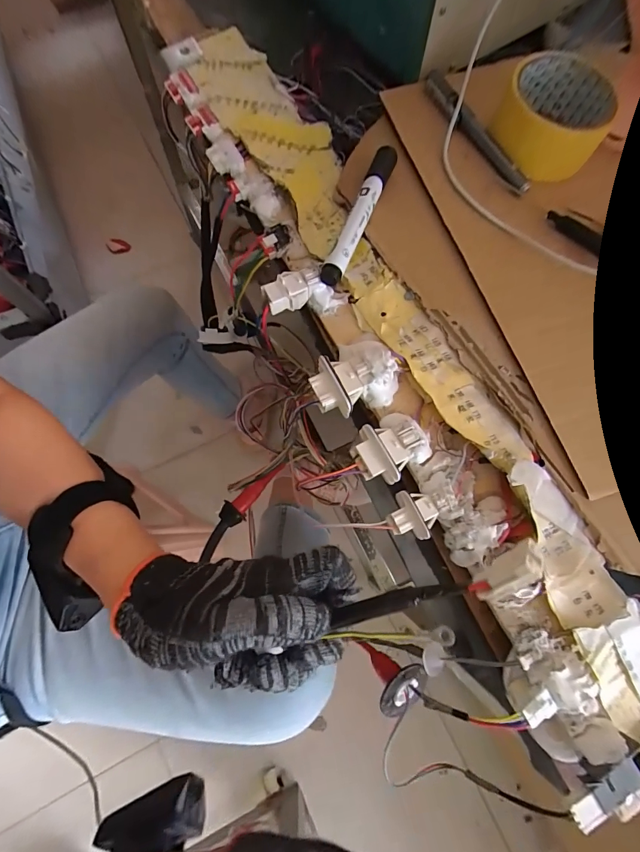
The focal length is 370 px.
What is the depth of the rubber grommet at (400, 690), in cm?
24.8
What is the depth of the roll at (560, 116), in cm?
31.5
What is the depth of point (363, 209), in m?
0.28
